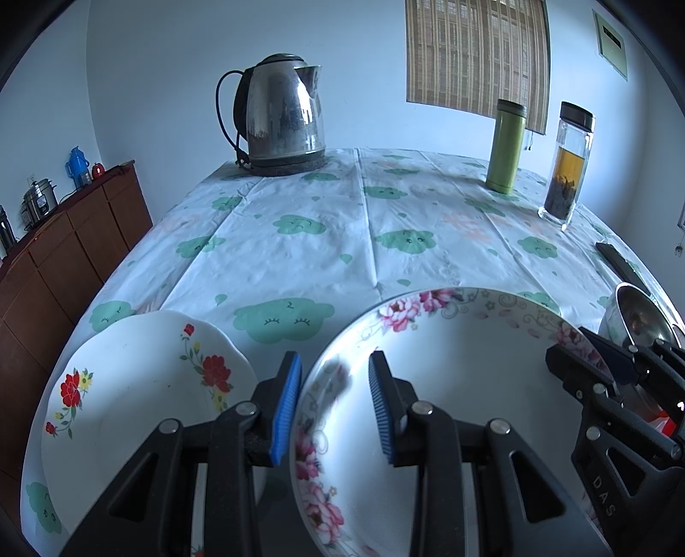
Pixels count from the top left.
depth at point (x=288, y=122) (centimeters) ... 39.9
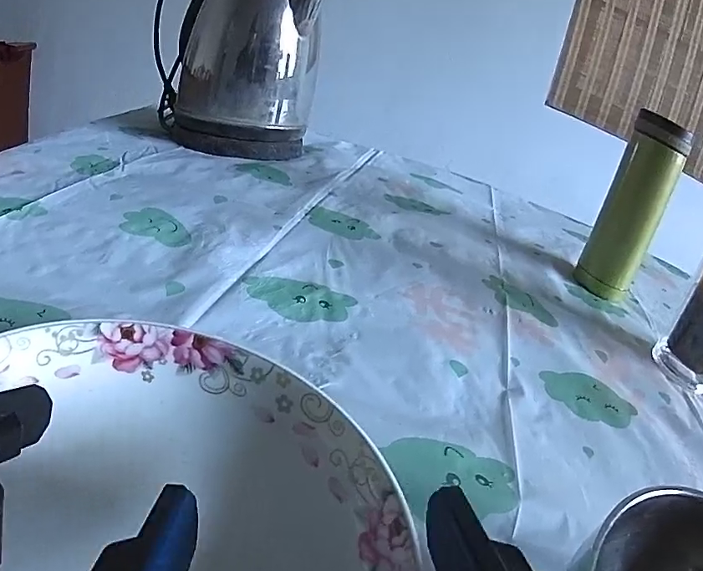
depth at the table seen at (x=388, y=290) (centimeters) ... 33.4
